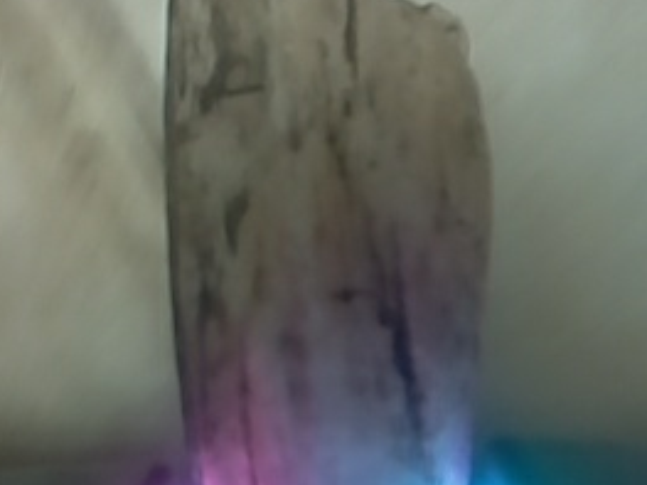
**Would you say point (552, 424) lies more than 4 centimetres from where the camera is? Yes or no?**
yes

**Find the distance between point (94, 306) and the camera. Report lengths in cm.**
8.0

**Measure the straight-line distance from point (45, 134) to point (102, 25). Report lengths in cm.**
1.2

